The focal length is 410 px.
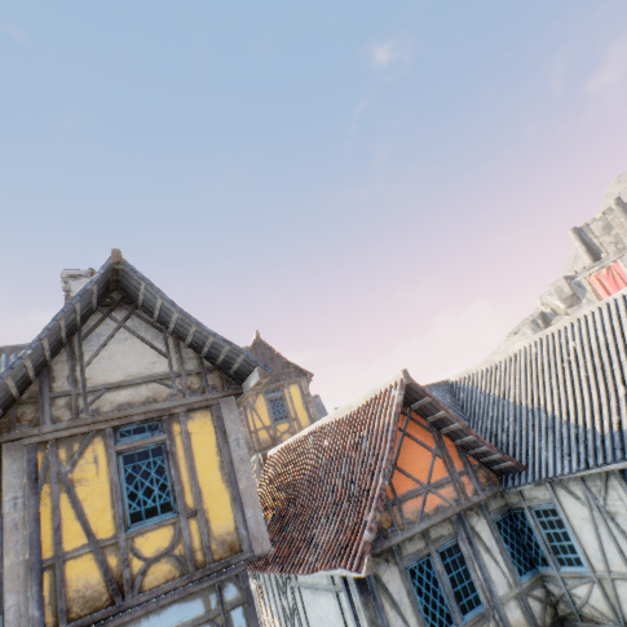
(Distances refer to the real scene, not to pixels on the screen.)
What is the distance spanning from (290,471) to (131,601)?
6737mm

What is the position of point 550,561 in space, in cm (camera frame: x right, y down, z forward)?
(527, 553, 951)

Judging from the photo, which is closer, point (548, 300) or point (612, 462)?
point (612, 462)

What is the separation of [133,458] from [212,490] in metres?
1.58

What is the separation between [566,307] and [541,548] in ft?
122

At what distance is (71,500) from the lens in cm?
701

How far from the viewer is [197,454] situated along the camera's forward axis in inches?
322

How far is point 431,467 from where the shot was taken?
928 cm

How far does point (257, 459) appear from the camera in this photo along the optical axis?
68.4 feet

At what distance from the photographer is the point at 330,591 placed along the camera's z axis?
882cm

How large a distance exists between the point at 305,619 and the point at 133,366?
708cm

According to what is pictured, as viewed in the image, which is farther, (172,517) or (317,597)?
(317,597)

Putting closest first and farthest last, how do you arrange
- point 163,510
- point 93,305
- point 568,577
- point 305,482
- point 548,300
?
point 163,510 → point 93,305 → point 568,577 → point 305,482 → point 548,300

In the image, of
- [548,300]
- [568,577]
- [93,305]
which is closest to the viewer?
[93,305]

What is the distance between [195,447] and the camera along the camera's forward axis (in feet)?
27.0

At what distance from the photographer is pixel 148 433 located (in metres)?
7.98

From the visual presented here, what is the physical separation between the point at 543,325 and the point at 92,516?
47.8 m

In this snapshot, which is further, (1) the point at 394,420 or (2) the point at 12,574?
(1) the point at 394,420

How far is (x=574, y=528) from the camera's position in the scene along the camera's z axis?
29.5 feet

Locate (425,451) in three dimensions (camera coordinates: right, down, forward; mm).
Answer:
(2519, 3102, 9445)

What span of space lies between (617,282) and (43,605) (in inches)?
1737

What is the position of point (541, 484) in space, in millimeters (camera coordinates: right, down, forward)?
(5119, 3840, 9516)

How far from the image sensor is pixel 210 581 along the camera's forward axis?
7236 mm
